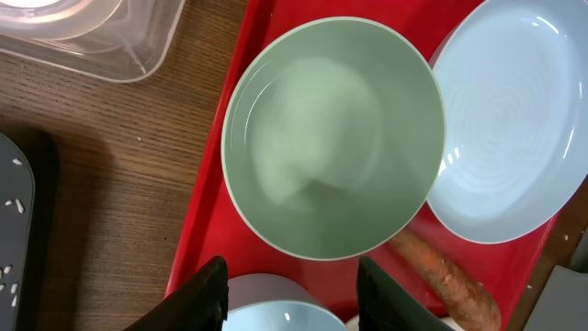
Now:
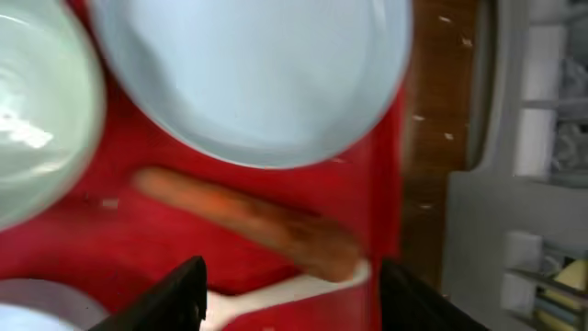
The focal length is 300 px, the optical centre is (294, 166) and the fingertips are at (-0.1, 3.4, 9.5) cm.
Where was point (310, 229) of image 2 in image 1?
[476, 292]
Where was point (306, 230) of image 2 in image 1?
[474, 292]
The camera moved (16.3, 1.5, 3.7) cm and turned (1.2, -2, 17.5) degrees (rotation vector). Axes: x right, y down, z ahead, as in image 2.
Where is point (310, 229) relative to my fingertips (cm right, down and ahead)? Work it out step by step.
Match in image 1: (476, 292)
Lens distortion: small
Corrected for the turn = (476, 292) rotated by (-1.2, 2, -17.5) degrees = (524, 238)
Shift in x = 524 - 310 = 214 px
Pixels from centre = 524 - 294 = 230 px
Depth = (focal length * move right - pixels from centre * move ahead) / shift = (300 * 16.3 - 230 * 3.7) / 214 = (4890 - 851) / 214 = 4039 / 214 = 18.9 cm
Right of the camera = (x - centre x) * depth / focal length = (310 - 294) * 18.9 / 300 = 1.0 cm
Down from the camera = (y - centre y) * depth / focal length = (229 - 166) * 18.9 / 300 = 4.0 cm
Offset = (right, down, depth) - fingertips = (1.0, 4.0, 18.9) - (-0.1, 3.4, 9.5) = (1.1, 0.6, 9.4) cm
Is that point where the fingertips would close? no
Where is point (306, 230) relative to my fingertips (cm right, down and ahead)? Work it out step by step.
Match in image 1: (474, 292)
Lens distortion: small
Corrected for the turn = (474, 292) rotated by (-1.2, 2, -17.5) degrees = (522, 239)
Shift in x = 522 - 306 = 216 px
Pixels from centre = 522 - 294 = 228 px
Depth = (focal length * move right - pixels from centre * move ahead) / shift = (300 * 16.3 - 228 * 3.7) / 216 = (4890 - 843.6) / 216 = 4046.4 / 216 = 18.7 cm
Right of the camera = (x - centre x) * depth / focal length = (306 - 294) * 18.7 / 300 = 0.7 cm
Down from the camera = (y - centre y) * depth / focal length = (230 - 166) * 18.7 / 300 = 4.0 cm
Offset = (right, down, depth) - fingertips = (0.7, 4.0, 18.7) - (-0.1, 3.4, 9.5) = (0.8, 0.6, 9.2) cm
Is that point where the fingertips would close? no
